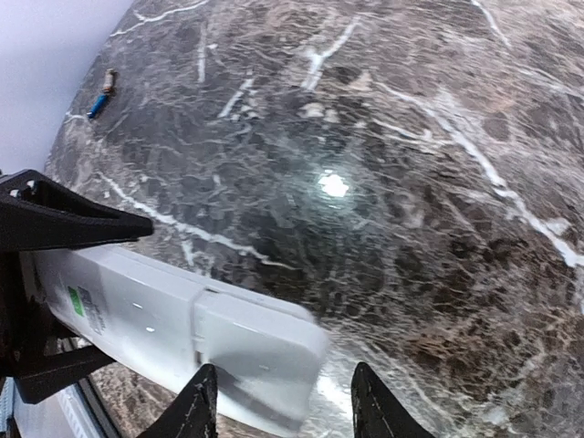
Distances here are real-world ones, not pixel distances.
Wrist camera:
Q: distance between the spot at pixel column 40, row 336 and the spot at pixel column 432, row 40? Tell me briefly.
That's roughly 27.7 cm.
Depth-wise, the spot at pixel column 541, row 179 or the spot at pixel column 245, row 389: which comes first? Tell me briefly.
The spot at pixel column 245, row 389, I think.
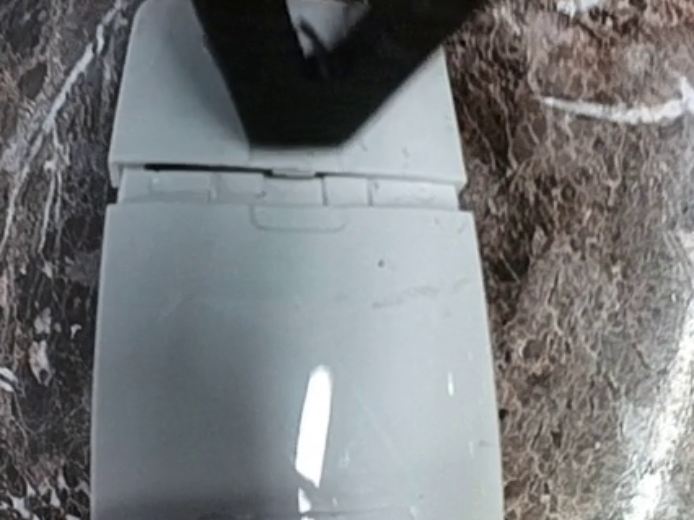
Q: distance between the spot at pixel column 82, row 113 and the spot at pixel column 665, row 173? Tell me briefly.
That's roughly 19.4 cm.
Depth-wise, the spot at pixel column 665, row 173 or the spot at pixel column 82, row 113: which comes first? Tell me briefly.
The spot at pixel column 665, row 173, I think.
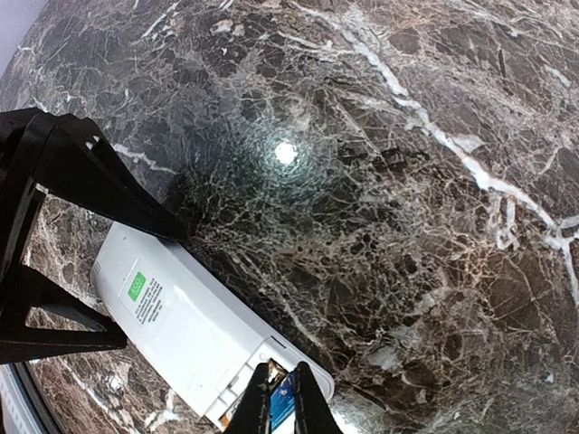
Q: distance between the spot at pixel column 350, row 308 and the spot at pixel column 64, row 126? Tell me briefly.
That's roughly 13.6 cm.
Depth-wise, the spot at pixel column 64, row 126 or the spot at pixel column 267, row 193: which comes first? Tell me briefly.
The spot at pixel column 64, row 126, I think.
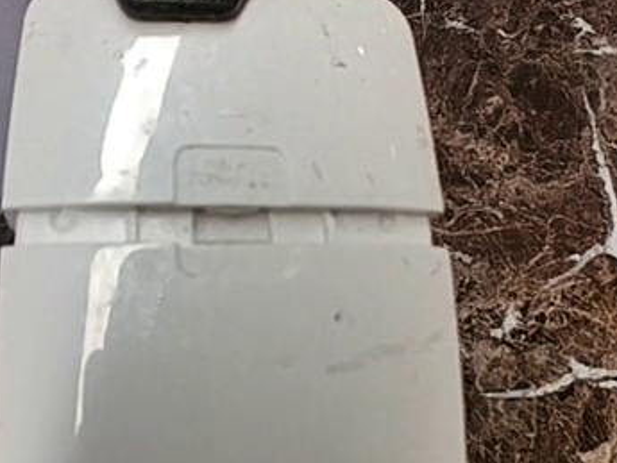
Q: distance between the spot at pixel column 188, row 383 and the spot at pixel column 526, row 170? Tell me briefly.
That's roughly 30.1 cm.
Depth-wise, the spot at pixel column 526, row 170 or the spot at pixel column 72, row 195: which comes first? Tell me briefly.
The spot at pixel column 72, row 195, I think.
